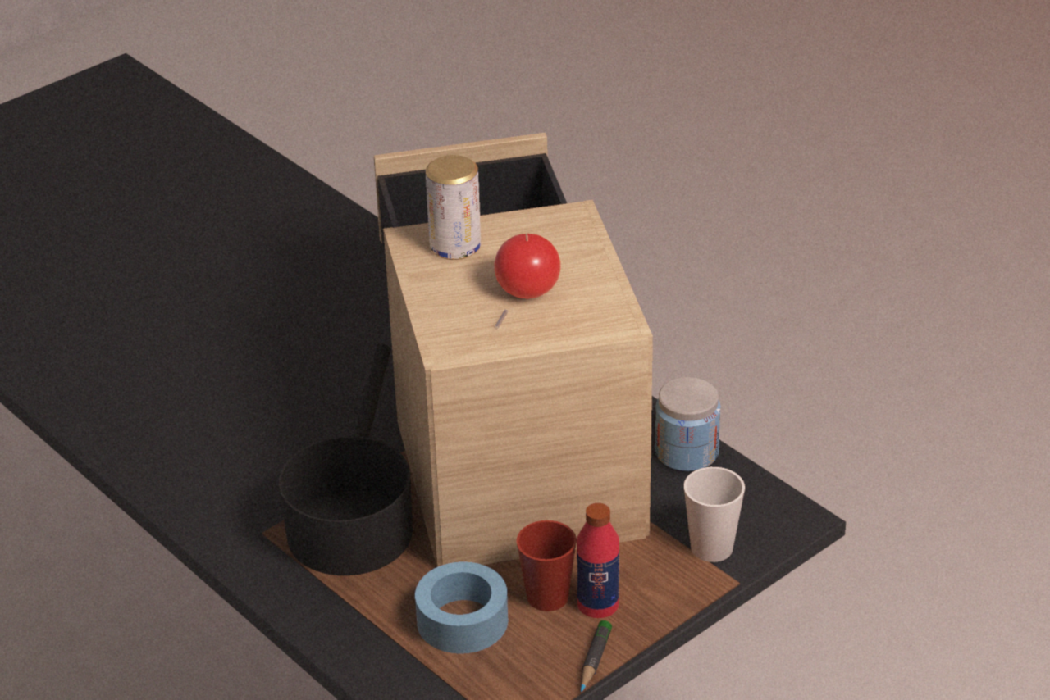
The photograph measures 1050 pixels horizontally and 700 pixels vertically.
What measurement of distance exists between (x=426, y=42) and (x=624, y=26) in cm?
50.7

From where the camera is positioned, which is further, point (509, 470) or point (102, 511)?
point (102, 511)

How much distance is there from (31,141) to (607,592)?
1491mm

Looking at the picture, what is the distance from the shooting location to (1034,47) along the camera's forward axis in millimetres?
5458

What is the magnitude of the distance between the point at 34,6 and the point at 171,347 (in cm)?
259.9

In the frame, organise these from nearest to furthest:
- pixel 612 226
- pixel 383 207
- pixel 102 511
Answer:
1. pixel 383 207
2. pixel 102 511
3. pixel 612 226

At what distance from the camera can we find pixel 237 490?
2963 millimetres

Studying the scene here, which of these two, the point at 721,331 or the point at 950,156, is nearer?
the point at 721,331

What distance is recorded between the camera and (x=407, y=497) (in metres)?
2.818

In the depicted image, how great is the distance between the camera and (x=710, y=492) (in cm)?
283.1

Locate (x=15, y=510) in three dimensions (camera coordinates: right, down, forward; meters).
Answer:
(-0.963, 0.303, 4.150)

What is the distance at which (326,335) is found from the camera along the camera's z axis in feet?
10.619

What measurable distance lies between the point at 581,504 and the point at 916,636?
1.232m

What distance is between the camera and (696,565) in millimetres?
2823

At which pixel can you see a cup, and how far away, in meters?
(546, 563), 2.697 meters

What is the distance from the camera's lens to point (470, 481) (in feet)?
9.000

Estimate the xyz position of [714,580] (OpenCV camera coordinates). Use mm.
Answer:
(242, 294, 2799)

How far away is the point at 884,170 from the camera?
5.023 m

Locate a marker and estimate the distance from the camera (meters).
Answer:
(595, 652), 2.678 meters
